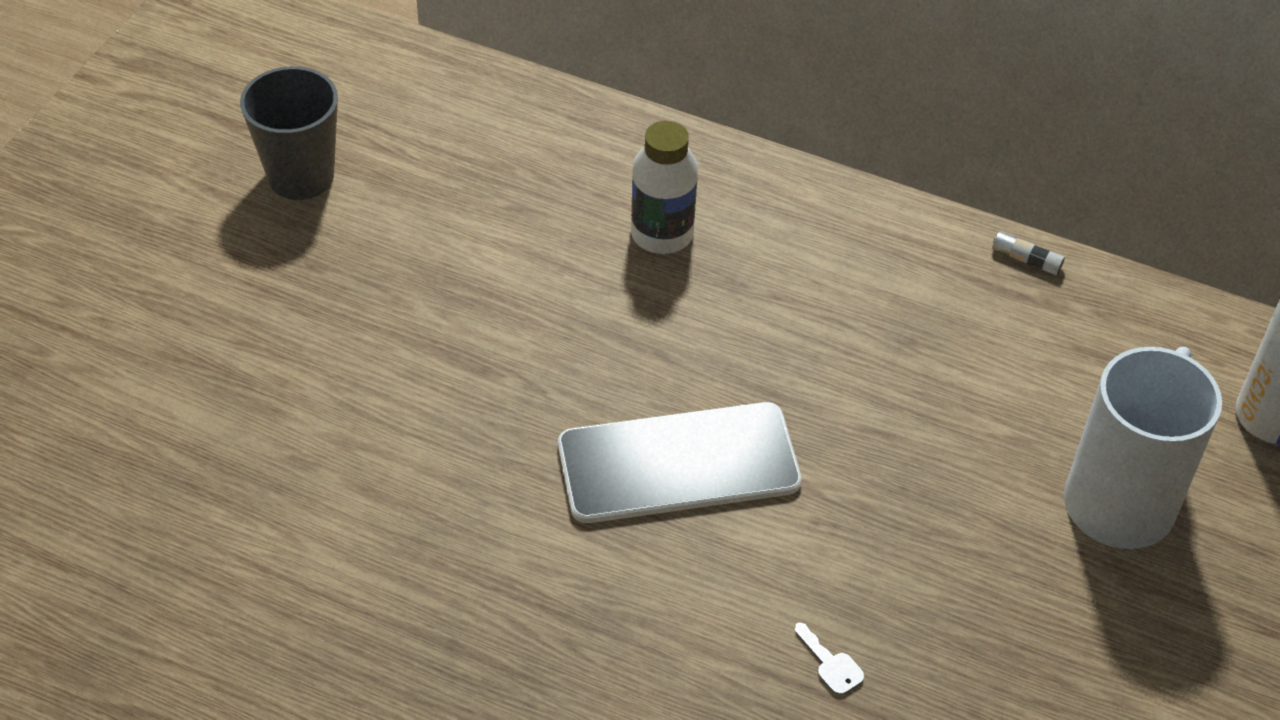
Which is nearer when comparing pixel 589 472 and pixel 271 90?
pixel 589 472

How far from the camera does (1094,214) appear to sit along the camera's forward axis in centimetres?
184.4

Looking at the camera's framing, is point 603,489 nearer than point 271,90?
Yes

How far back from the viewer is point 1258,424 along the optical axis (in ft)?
4.149

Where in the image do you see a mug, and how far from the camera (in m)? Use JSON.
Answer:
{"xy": [1131, 464], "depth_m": 1.156}

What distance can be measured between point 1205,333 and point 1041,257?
0.124 meters

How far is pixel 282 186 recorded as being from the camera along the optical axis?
138.6 centimetres

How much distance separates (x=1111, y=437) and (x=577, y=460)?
0.337m

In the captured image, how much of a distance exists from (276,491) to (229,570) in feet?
0.212

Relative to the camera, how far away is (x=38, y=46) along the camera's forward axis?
113.09 inches

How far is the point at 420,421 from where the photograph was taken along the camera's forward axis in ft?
4.167

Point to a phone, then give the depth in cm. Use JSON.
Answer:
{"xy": [678, 462], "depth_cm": 124.4}

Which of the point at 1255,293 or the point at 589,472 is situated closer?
the point at 589,472

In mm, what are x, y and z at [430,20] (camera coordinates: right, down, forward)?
(-224, -363, 2048)

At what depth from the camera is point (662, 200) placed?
1.329 meters

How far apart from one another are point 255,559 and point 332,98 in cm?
35.3

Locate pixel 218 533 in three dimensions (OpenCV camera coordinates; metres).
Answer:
(-0.266, 0.110, 1.210)

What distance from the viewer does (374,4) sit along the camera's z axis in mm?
2952

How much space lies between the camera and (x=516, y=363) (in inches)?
51.33
